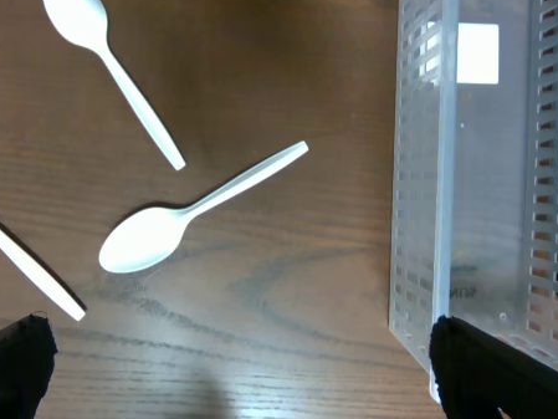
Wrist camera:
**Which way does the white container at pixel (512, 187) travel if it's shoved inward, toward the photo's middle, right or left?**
Left

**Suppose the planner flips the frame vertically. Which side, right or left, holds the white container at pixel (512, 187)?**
Right

